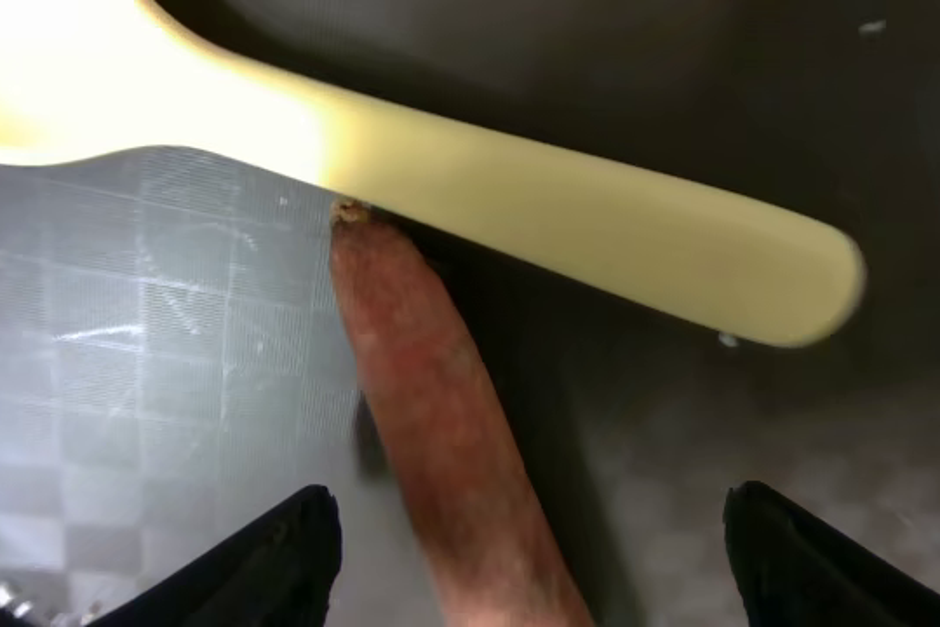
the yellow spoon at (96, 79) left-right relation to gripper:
Left
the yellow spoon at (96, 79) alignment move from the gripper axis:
Left by 5.3 cm; up by 6.8 cm
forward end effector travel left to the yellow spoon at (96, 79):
0.5 cm
